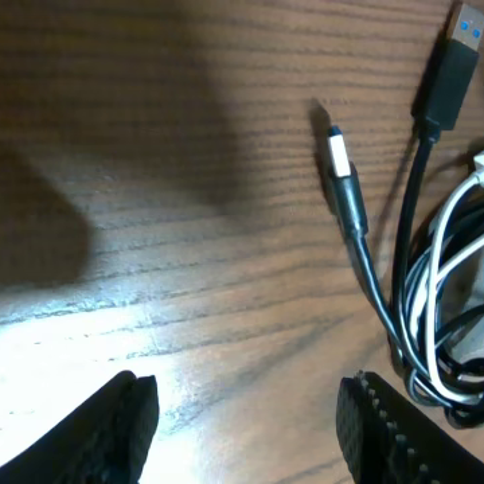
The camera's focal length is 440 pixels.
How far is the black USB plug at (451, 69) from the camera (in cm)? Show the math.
True span ≈ 1.6 cm
Opposite edges: (428, 61), (471, 76)
Span in the image = sqrt((471 - 428)^2 + (76 - 61)^2) = 46 px
Depth = focal length * true span / span in the image = 440 * 1.6 / 46 = 15.3 cm
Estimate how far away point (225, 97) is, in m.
0.116
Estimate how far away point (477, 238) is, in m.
0.173
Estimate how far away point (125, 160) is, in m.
0.108
